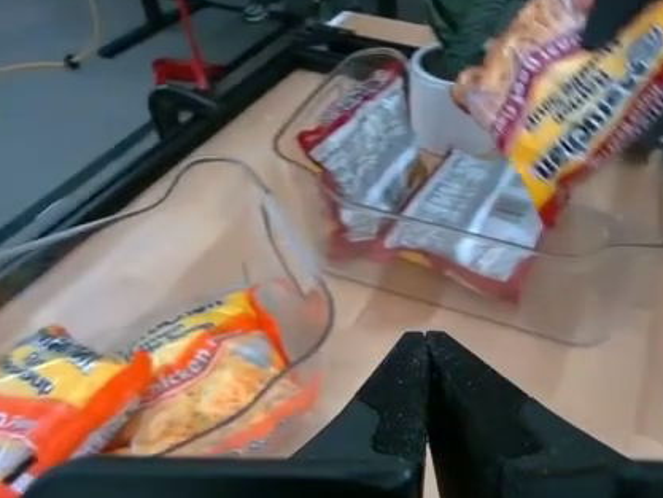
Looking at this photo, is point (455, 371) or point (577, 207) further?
point (577, 207)

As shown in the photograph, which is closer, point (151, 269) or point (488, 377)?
point (488, 377)

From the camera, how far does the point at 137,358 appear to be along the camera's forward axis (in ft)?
0.904

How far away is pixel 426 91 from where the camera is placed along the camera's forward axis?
452 mm

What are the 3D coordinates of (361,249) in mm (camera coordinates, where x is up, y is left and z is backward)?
(0, -24, -396)

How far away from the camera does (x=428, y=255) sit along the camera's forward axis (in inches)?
14.58

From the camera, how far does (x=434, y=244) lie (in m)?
0.364

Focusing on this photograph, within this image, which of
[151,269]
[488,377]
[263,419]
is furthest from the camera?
[151,269]

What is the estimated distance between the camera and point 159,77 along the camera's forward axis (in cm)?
260.7

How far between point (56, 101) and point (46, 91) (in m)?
0.146

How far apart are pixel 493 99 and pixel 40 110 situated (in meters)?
2.723

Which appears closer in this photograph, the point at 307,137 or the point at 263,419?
the point at 263,419

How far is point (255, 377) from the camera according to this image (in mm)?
297

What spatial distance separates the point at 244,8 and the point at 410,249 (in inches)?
125.42

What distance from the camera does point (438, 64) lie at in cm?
47.4

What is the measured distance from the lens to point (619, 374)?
1.054ft

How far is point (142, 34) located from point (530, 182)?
10.536 feet

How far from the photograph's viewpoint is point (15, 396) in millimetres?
276

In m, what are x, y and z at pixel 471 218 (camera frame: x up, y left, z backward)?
(0.022, -0.104, -0.374)

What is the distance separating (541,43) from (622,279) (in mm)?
198

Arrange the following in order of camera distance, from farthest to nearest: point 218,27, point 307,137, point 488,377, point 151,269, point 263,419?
point 218,27, point 151,269, point 307,137, point 263,419, point 488,377

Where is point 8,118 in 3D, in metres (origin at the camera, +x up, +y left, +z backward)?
(0.601, 1.484, -2.503)

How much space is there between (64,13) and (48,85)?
91.4 centimetres
